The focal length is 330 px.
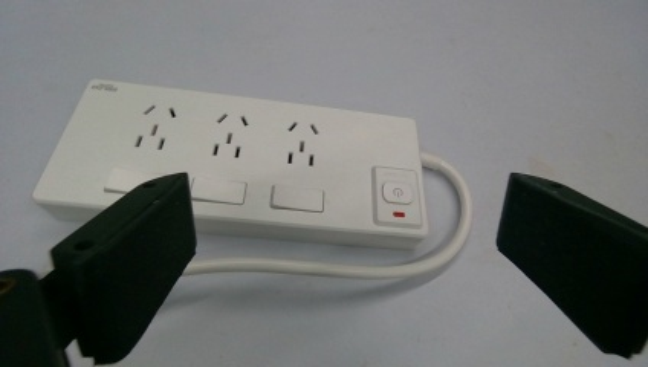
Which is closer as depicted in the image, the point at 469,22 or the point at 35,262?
the point at 35,262

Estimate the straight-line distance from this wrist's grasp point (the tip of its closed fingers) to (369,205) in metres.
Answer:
0.083

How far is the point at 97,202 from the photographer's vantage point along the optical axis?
0.173 meters

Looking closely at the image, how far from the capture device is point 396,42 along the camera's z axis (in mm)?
298

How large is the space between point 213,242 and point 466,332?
0.156 meters

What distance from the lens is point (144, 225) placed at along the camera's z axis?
0.071 metres

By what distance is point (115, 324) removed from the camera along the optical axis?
6.3 cm

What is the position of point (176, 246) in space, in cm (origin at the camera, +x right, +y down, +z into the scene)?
(-3.7, 1.6, 8.2)

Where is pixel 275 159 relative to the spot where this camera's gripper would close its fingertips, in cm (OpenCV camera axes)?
(-3.9, -1.6, 8.7)

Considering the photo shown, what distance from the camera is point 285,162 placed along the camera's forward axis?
0.198 meters

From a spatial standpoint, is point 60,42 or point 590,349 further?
point 60,42

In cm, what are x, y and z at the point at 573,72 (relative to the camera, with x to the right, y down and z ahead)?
(23.8, -10.6, 31.4)

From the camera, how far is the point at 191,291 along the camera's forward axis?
0.182m

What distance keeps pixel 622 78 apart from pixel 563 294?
14.28 inches

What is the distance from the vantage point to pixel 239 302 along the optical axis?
0.599 ft

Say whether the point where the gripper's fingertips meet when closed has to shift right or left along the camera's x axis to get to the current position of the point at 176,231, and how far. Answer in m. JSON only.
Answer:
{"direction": "left", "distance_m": 0.047}

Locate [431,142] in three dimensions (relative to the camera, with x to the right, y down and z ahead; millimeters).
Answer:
(81, -31, 250)

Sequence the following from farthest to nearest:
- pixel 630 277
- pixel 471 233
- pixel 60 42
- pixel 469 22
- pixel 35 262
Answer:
pixel 469 22 > pixel 60 42 > pixel 471 233 > pixel 35 262 > pixel 630 277

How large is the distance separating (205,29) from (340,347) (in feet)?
0.849

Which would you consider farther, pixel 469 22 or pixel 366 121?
pixel 469 22

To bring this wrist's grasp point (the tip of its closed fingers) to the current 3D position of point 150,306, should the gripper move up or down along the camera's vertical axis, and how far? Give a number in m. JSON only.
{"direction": "down", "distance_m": 0.025}

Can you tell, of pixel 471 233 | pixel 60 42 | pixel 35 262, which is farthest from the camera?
pixel 60 42

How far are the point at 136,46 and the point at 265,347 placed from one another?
0.238 metres

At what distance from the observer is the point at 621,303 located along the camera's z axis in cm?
6.6

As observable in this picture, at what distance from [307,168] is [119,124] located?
11.5 centimetres

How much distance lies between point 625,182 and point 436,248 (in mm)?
177

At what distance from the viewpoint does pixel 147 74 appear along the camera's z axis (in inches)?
9.62
